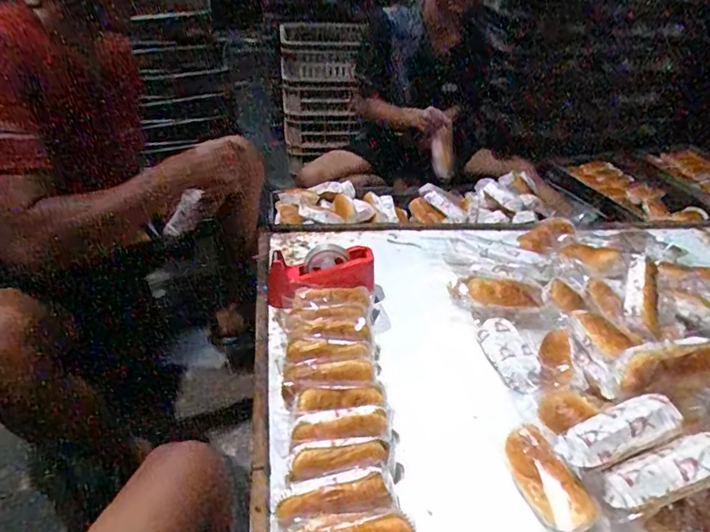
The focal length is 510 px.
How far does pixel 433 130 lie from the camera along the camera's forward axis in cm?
151.2

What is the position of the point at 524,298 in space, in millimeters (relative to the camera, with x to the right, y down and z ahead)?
(315, 61, 939)

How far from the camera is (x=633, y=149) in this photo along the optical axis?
2330 millimetres

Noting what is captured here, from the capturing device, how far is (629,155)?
92.32 inches

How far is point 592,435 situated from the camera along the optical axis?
616mm

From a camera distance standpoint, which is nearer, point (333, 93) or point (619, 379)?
point (619, 379)

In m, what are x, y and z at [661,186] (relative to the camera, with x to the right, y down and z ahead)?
(1.295, -0.335, 2.138)

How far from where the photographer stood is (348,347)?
0.827 meters

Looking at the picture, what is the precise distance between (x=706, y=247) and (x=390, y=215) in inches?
31.29

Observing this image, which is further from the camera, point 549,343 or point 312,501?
point 549,343

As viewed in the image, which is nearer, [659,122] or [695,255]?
[695,255]

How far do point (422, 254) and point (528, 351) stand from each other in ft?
1.207

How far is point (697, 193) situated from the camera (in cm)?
208.7

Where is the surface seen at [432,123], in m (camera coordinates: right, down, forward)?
(0.231, -0.423, 1.506)

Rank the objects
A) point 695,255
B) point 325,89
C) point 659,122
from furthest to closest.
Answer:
point 659,122 → point 325,89 → point 695,255

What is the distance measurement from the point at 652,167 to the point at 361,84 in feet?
4.419

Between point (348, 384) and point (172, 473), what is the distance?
11.04 inches

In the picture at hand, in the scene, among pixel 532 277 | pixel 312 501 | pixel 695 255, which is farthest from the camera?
pixel 695 255

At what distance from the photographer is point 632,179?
233.3 centimetres

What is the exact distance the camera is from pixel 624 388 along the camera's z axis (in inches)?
28.29

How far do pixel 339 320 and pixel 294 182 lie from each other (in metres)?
1.081

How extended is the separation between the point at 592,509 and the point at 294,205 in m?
1.166

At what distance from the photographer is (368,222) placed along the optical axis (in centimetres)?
136.5
